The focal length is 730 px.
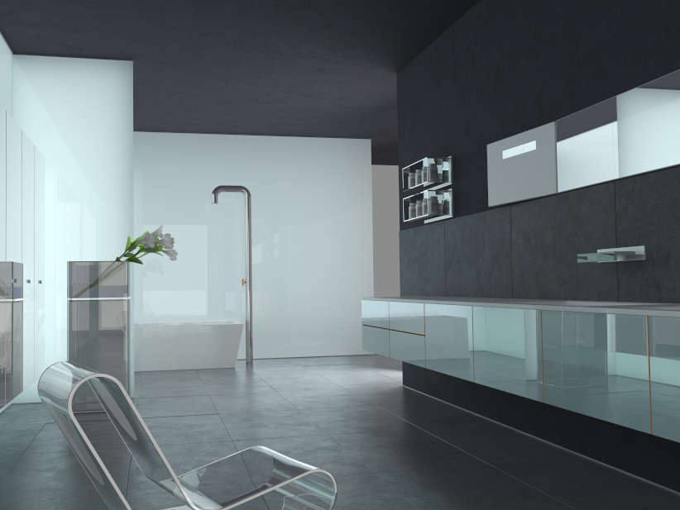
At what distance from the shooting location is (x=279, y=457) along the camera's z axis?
12.3ft

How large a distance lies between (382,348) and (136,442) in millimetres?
3995

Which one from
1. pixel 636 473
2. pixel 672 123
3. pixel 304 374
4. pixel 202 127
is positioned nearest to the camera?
pixel 672 123

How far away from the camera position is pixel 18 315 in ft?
19.5

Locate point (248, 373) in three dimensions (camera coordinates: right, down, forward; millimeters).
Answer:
(-1284, 1660, 10272)

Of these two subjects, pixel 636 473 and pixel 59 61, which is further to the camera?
pixel 59 61

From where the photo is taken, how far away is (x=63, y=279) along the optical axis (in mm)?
7904

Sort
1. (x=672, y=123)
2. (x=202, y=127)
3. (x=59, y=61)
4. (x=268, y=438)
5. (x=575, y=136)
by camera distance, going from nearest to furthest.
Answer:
1. (x=672, y=123)
2. (x=575, y=136)
3. (x=268, y=438)
4. (x=59, y=61)
5. (x=202, y=127)

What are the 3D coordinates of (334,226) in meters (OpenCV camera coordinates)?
(-0.09, -0.49, 12.65)

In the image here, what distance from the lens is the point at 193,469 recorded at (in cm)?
490

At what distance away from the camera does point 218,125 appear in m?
11.6

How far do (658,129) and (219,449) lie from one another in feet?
12.2

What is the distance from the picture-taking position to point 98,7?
664 cm

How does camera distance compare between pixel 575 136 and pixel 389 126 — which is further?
pixel 389 126

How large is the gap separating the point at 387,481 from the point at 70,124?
18.1ft

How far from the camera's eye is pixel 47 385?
3252 millimetres

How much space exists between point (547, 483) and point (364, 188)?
8.77 m

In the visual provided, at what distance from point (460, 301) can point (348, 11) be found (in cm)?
312

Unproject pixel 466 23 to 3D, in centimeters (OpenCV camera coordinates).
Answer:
(120, -220, 700)

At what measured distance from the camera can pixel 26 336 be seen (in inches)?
249

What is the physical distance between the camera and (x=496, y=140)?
6.40 meters

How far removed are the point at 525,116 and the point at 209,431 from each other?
3671 millimetres

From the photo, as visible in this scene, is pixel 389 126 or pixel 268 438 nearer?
pixel 268 438
